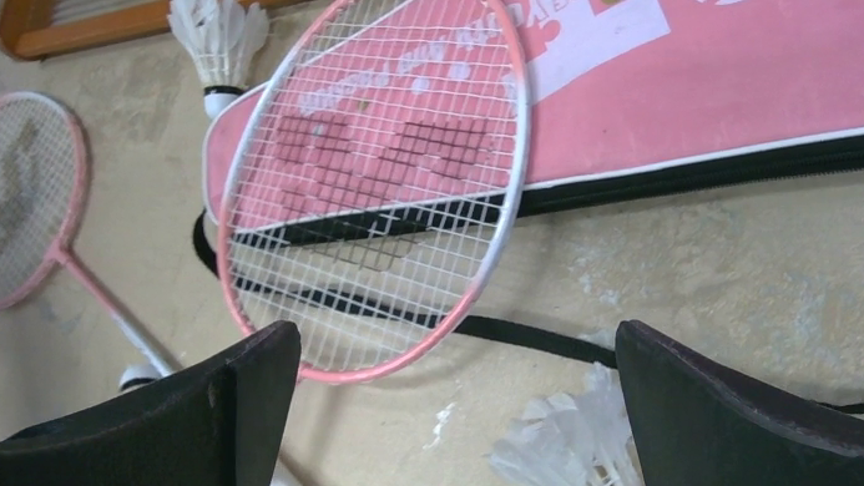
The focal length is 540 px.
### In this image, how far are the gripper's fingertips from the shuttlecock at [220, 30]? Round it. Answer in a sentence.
Right now, the shuttlecock at [220, 30] is 32 cm from the gripper tips.

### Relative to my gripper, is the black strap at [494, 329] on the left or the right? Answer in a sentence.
For alignment with the black strap at [494, 329], the direction of travel is right.

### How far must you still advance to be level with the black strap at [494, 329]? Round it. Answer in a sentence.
For the fingertips to be even with the black strap at [494, 329], the arm must advance 7 cm.

